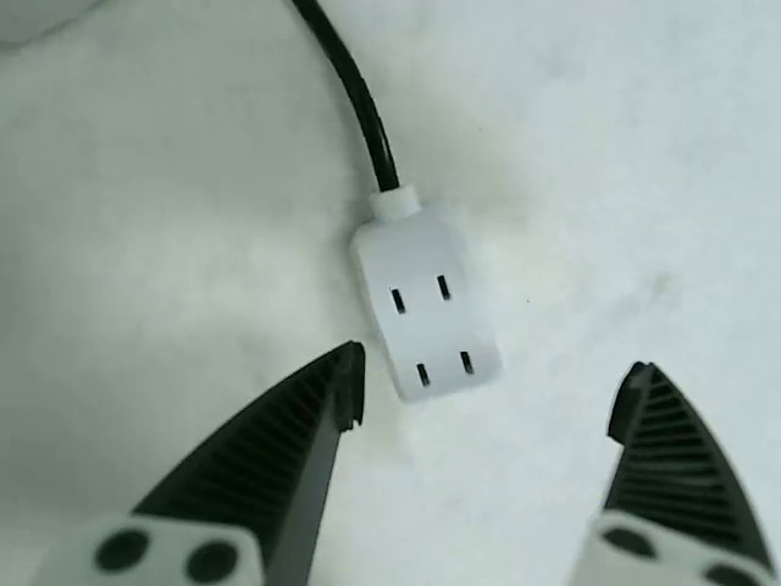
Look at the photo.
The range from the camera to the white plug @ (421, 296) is 15.4 centimetres.
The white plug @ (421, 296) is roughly 2.8 centimetres across.
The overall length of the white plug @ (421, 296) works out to 6.2 centimetres.
